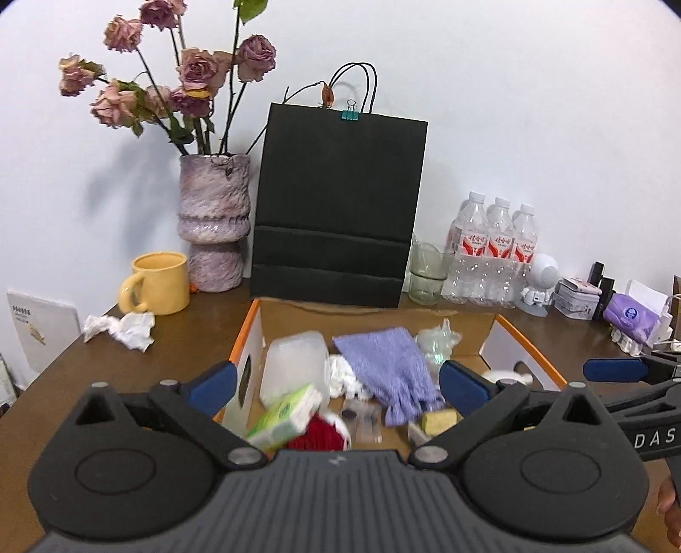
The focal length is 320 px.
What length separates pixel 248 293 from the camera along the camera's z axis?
55.6 cm

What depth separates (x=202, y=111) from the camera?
370mm

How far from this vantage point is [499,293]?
63.0cm

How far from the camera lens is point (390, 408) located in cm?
29.9

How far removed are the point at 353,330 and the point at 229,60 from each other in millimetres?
407

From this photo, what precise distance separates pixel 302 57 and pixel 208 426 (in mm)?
628

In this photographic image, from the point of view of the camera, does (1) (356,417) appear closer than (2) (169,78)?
Yes

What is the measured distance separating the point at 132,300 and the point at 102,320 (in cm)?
5.6

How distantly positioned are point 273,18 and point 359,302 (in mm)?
582

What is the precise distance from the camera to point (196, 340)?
0.40 metres

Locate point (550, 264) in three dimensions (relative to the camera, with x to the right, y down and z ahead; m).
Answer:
(0.460, -0.046, 0.579)

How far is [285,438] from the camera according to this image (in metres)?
0.22

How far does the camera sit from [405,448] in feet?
0.88

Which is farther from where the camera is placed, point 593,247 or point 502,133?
point 593,247

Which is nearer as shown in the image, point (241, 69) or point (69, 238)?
point (241, 69)

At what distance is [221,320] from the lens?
46.2 cm

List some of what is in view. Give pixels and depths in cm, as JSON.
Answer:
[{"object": "yellow mug", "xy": [155, 289], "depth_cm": 42.3}, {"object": "crumpled tissue", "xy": [121, 328], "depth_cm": 36.2}, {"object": "lilac knitted cloth", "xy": [389, 366], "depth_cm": 34.0}, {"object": "translucent plastic tub", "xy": [293, 366], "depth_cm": 30.8}, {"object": "orange-rimmed cardboard box", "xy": [517, 336], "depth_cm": 36.0}, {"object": "green tissue pack", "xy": [282, 417], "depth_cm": 22.5}]

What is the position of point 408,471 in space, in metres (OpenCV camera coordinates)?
(0.014, 0.037, 0.054)
